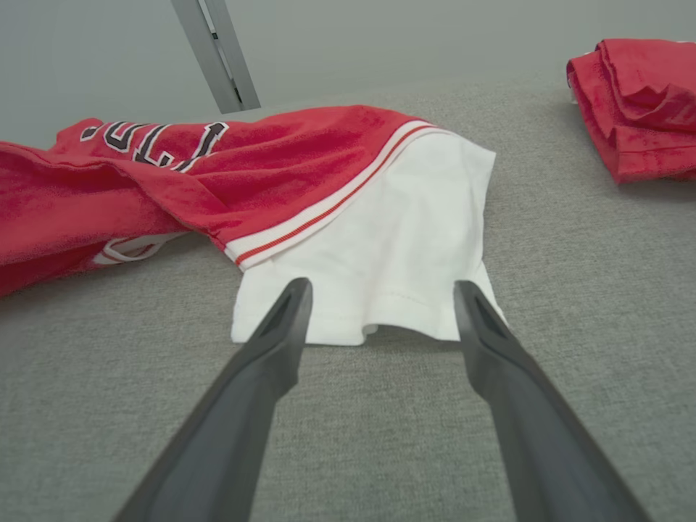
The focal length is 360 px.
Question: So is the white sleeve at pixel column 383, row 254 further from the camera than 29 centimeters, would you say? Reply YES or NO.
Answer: NO.

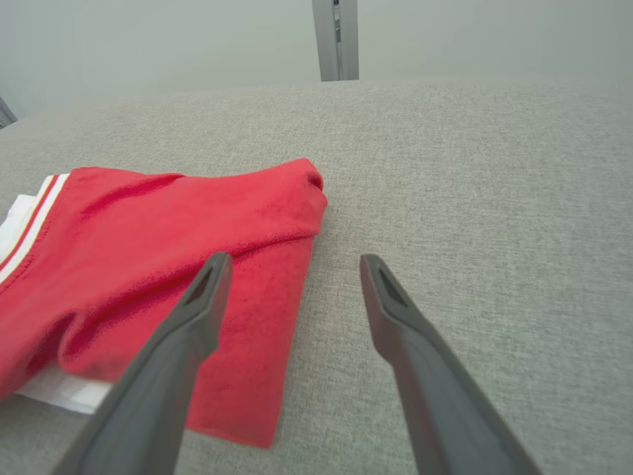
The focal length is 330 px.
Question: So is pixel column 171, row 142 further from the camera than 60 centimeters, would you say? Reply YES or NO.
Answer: NO.

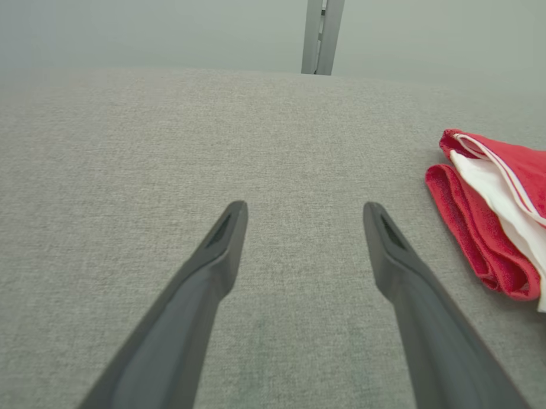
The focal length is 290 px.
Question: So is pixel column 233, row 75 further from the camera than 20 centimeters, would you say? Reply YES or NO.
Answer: YES.

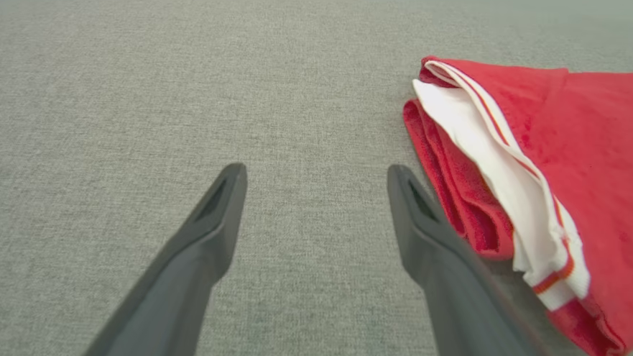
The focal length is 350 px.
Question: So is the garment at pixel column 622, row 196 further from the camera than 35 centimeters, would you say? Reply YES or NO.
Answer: NO.

